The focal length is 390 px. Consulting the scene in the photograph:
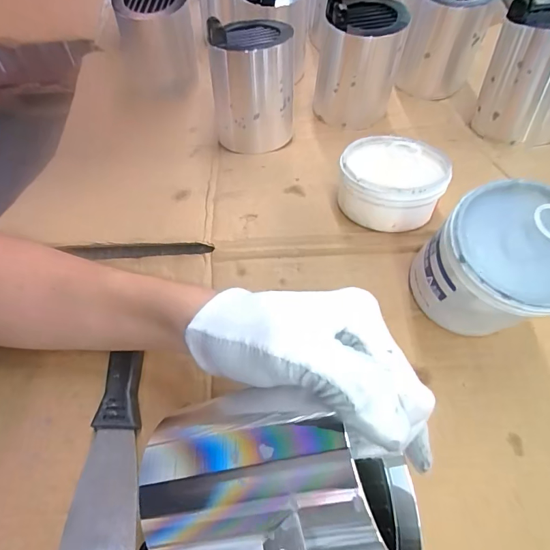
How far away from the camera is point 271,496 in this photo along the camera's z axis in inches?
6.83

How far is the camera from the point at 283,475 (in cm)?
17.4

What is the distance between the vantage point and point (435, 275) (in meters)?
0.275

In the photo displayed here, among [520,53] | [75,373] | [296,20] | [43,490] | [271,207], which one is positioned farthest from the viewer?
[296,20]

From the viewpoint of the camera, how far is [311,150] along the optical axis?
45.1cm

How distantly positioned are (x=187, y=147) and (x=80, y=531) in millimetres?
394

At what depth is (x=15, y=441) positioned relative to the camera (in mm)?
255

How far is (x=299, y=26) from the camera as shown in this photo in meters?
0.462

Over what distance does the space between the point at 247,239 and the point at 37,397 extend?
20.1 centimetres

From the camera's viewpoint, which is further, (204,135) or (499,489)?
(204,135)

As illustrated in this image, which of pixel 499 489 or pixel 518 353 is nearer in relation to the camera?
pixel 499 489

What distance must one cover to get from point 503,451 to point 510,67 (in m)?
0.363

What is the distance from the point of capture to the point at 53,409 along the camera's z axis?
10.39 inches

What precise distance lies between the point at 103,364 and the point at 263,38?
34.5 centimetres

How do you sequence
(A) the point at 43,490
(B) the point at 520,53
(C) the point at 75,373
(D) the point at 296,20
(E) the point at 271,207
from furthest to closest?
(D) the point at 296,20, (B) the point at 520,53, (E) the point at 271,207, (C) the point at 75,373, (A) the point at 43,490

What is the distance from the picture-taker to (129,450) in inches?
9.73

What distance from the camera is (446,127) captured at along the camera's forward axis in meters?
0.486

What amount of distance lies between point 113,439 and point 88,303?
9.5cm

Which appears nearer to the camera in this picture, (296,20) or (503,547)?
(503,547)

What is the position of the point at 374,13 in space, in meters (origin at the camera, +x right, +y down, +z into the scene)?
(0.105, -0.285, 0.432)

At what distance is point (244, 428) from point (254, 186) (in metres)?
0.253

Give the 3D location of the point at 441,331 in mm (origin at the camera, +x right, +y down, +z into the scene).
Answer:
(123, 42, 305)

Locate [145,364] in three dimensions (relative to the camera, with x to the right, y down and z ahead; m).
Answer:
(-0.098, 0.066, 0.280)
